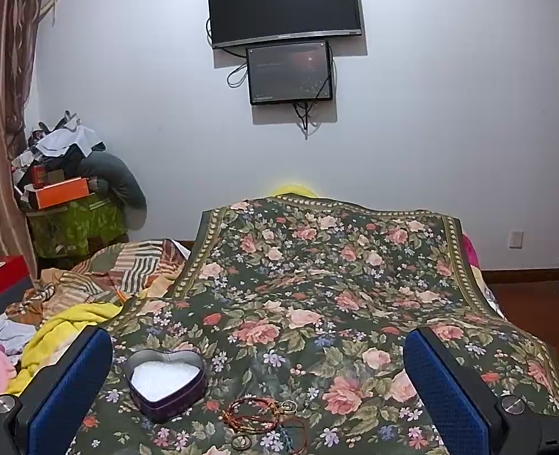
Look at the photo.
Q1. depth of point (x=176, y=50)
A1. 1.63 metres

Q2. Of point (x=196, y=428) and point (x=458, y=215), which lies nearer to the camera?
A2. Point (x=196, y=428)

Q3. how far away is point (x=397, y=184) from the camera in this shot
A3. 1.64 metres

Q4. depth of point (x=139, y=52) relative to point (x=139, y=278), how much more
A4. 0.53 metres

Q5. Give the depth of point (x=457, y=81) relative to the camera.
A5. 1.42 metres

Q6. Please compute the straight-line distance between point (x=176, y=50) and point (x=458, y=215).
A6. 1.71 metres

